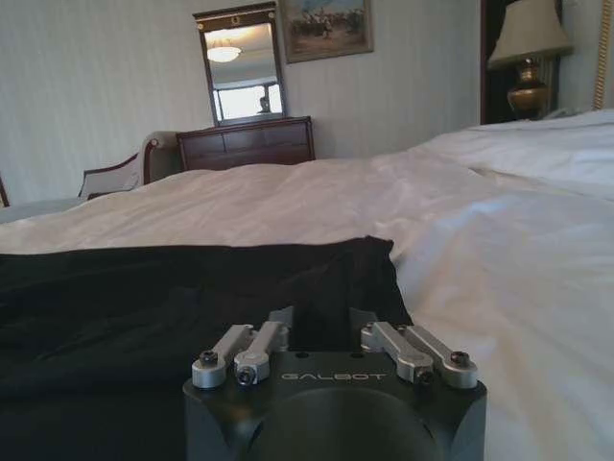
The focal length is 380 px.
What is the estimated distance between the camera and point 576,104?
7.063 ft

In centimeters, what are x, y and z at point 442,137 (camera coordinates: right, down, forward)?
(53.3, -36.9, 143.5)

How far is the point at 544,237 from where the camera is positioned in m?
0.396

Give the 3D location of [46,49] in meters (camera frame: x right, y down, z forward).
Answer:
(-2.417, -1.738, 3.498)

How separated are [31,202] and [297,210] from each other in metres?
4.268

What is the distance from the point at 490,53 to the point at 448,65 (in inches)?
13.68

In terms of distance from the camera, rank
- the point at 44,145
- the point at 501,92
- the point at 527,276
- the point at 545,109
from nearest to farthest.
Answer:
the point at 527,276 < the point at 545,109 < the point at 501,92 < the point at 44,145

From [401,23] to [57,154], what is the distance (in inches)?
139.76

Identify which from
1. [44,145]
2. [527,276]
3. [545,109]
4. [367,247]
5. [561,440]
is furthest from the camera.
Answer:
[44,145]

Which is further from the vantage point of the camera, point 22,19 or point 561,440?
point 22,19

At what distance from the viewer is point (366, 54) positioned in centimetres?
340.3

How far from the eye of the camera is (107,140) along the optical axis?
3.701 meters

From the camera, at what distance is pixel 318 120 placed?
11.708 feet

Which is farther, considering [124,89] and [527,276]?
[124,89]

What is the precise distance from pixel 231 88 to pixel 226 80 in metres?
0.087

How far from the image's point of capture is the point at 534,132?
0.837 metres

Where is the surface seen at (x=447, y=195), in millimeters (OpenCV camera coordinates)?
(254, -68, 662)

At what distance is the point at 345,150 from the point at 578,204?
324.5 centimetres

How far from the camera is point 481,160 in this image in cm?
95.8

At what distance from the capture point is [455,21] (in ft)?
10.821

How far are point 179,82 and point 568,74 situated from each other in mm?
3073

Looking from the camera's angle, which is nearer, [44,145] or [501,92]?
[501,92]

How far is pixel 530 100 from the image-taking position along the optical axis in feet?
7.216
